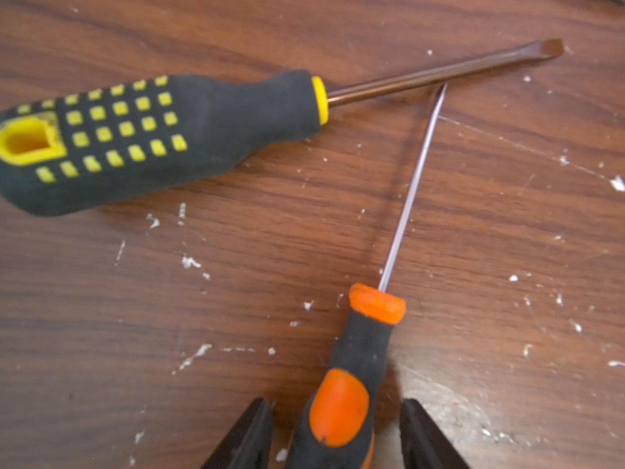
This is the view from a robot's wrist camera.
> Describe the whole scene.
Two screwdrivers lie on a brown wood-grain surface marked with white specks. The larger one has a black handle with yellow dots, and the thinner one has a black and orange handle. Two dark gripper fingertips show at the bottom edge, on either side of the thinner screwdriver's handle.
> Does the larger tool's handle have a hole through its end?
Yes, it does.
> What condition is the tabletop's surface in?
It is worn, with white chips and scratches scattered across it.
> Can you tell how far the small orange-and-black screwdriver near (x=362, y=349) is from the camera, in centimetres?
roughly 7.9 centimeters
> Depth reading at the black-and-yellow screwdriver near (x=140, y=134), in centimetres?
roughly 7.5 centimeters
